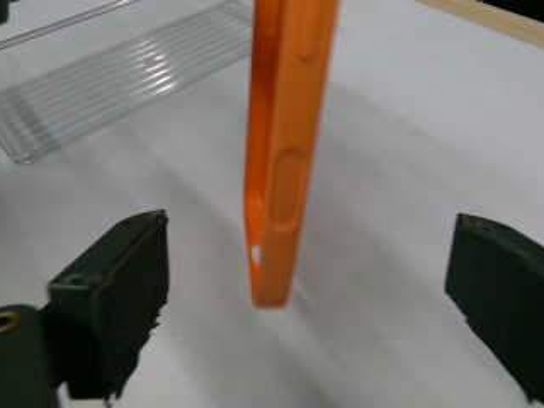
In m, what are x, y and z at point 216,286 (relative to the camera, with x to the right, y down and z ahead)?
(-0.028, 0.041, 0.185)

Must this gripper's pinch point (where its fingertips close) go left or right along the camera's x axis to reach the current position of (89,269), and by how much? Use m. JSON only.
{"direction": "left", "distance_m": 0.042}

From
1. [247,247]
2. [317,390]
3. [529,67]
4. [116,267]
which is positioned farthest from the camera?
[529,67]

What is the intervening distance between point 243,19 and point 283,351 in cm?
31.2

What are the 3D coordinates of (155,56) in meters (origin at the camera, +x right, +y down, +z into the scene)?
(-0.101, -0.128, 0.319)

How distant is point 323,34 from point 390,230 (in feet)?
0.464

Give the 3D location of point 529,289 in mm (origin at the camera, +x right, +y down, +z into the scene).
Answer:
(50, 17, 71)

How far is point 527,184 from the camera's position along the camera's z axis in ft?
0.724

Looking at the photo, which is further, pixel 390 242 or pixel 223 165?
pixel 223 165

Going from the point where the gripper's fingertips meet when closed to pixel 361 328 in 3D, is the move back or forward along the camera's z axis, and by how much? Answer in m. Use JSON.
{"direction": "forward", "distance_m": 0.057}

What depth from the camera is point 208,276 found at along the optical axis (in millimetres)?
189

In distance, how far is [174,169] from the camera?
23.6 centimetres

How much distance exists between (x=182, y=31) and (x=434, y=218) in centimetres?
28.0

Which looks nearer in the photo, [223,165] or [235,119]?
[223,165]

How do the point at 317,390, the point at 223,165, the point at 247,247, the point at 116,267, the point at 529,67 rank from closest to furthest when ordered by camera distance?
1. the point at 116,267
2. the point at 317,390
3. the point at 247,247
4. the point at 223,165
5. the point at 529,67

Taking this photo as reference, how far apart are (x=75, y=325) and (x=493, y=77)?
33.1 centimetres

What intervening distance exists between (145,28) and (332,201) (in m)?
0.265

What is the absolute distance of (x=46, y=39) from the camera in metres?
0.342

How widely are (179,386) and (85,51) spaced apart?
30.1 centimetres

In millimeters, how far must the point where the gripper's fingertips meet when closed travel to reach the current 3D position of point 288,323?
77

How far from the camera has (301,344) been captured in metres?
0.166

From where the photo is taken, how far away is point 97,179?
23.4 cm

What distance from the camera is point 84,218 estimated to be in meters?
0.214

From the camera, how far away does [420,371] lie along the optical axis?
0.157m

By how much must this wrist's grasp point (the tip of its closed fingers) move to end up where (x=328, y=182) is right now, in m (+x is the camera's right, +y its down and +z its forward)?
(0.026, -0.019, 0.113)

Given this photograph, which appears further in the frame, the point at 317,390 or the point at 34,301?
the point at 34,301

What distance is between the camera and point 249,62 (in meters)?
0.309
